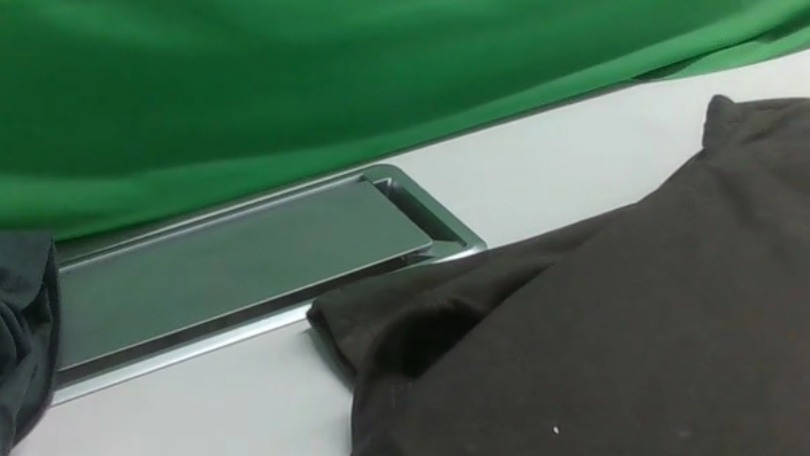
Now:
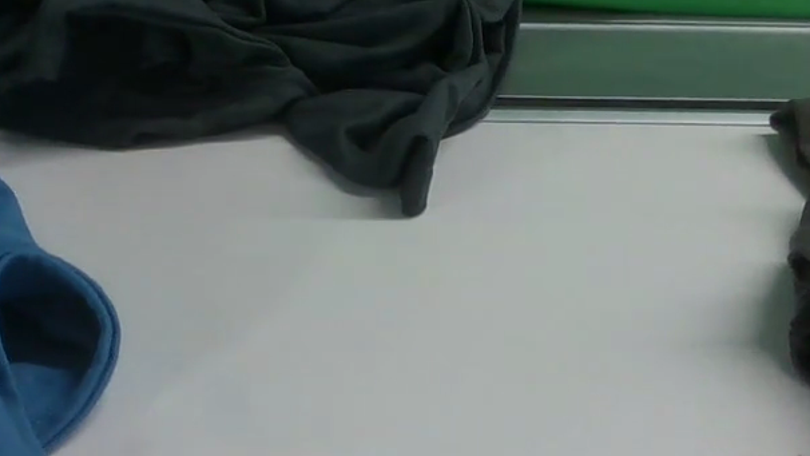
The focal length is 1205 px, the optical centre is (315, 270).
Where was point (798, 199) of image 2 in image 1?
[348, 400]
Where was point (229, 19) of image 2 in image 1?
out of view
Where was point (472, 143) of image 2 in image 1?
[45, 437]
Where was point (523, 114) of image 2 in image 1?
[86, 384]
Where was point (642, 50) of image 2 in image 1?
[182, 261]
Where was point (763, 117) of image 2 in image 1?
[302, 310]
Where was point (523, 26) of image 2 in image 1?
[66, 273]
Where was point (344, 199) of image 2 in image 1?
out of view
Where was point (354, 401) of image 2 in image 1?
out of view
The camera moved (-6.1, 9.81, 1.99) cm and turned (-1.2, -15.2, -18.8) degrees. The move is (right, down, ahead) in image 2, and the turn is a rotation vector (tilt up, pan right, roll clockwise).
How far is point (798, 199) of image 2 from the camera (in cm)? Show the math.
Match in image 1: (348, 400)
Lens distortion: small
Without the rotation = (348, 400) rotated by (1.2, 15.2, 18.8) degrees = (629, 437)
Disparity in y = 437 − 199 = 238 px
Pixels from centre = 437 − 270 = 167 px
Depth = (focal length × move down − pixels from centre × move ahead) ÷ disparity = (1205 × 9.81 − 167 × 1.99) ÷ 238 = (11821.05 − 332.33) ÷ 238 = 11488.72 ÷ 238 = 48.3 cm
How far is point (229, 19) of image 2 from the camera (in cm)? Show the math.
Match in image 1: out of view, so can't triangulate
Depth ≈ 51.1 cm
